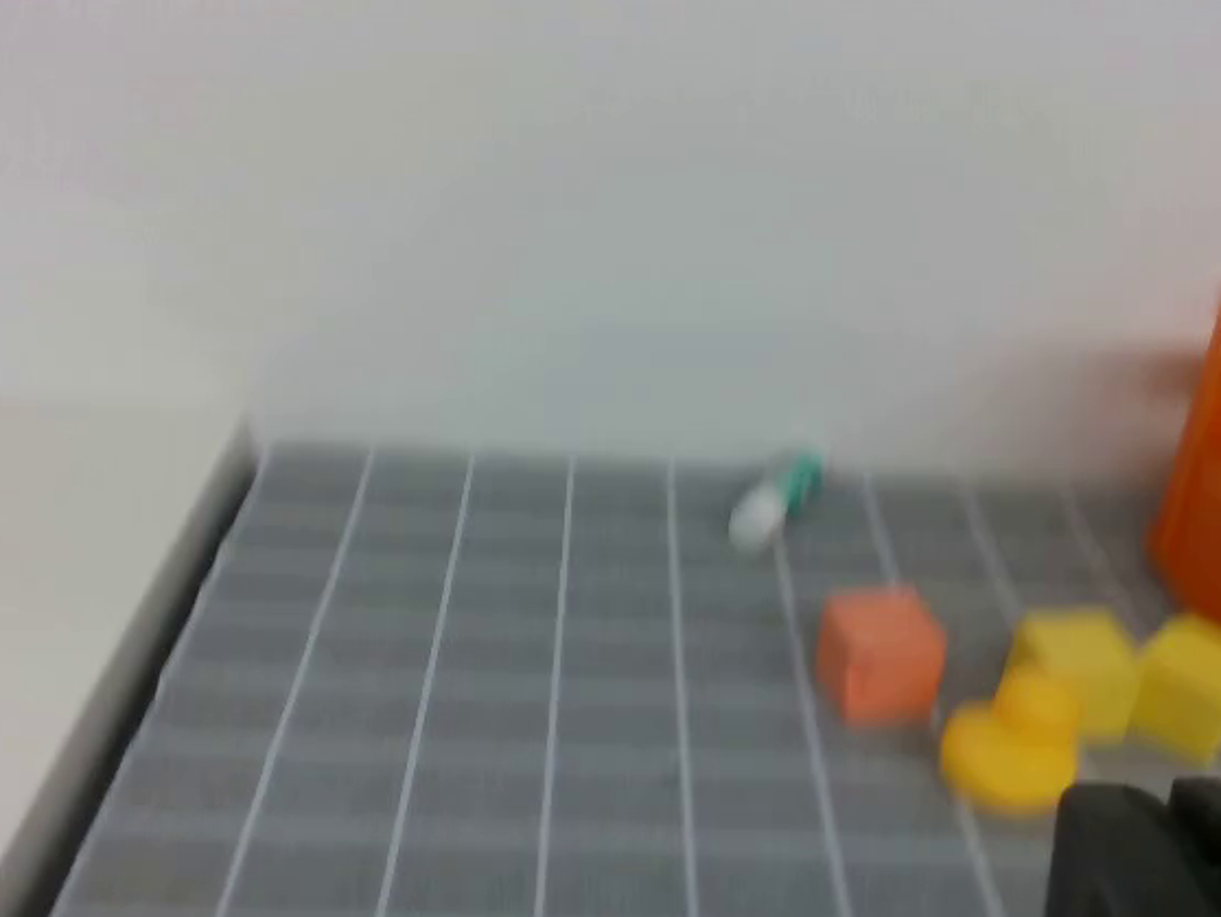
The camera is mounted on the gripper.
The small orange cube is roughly five centimetres across.
